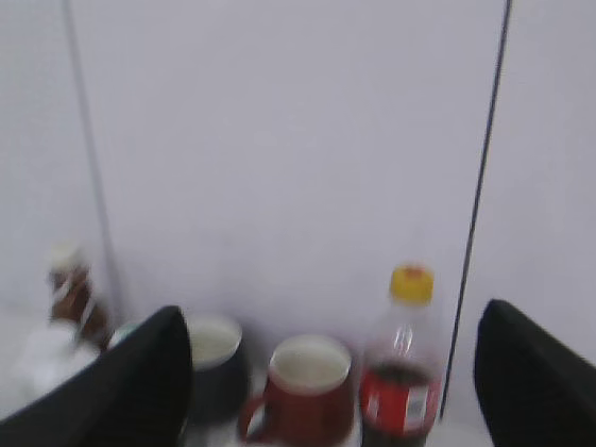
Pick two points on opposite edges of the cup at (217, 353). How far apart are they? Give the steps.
Physical size ≈ 10.9 cm
Opposite edges: (217, 316), (219, 421)
Size in pixels = √((219 - 217)² + (421 - 316)²) = 105 px
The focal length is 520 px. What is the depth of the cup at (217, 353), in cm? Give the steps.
Distance from the camera = focal length × physical size / size in pixels = 520 × 10.9 / 105 = 54.0 cm
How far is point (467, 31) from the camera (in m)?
0.390
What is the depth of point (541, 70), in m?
0.385
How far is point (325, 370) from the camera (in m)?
0.513
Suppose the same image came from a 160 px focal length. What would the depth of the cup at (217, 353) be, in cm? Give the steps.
Distance from the camera = focal length × physical size / size in pixels = 160 × 10.9 / 105 = 16.6 cm
